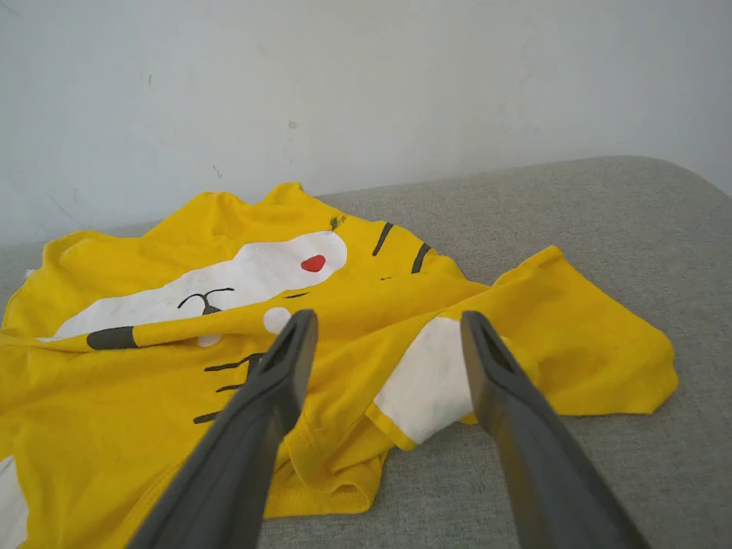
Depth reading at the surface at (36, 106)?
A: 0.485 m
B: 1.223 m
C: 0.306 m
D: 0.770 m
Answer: A
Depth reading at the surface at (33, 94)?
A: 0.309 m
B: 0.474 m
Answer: B
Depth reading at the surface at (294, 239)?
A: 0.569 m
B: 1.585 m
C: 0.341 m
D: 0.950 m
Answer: C
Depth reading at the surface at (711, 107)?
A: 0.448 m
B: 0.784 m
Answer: A
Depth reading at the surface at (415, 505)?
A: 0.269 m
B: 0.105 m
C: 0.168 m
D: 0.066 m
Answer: C
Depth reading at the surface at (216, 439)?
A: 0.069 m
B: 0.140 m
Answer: A
